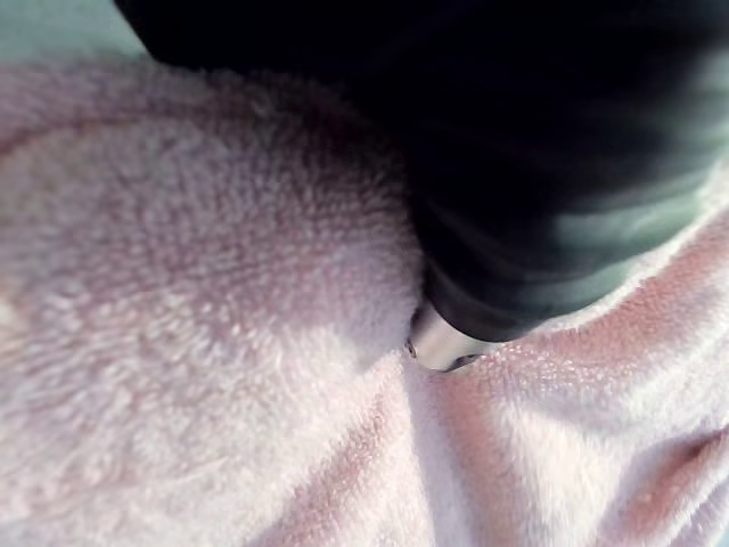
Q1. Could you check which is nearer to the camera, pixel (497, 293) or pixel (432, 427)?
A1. Pixel (497, 293).

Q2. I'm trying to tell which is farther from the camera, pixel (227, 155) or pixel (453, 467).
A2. Pixel (453, 467).

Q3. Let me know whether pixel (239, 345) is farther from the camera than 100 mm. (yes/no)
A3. No.

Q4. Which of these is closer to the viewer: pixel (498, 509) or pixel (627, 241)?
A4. Pixel (627, 241).

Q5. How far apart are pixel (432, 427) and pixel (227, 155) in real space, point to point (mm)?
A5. Approx. 87 mm.

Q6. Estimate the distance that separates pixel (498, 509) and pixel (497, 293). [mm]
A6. Approx. 74 mm.

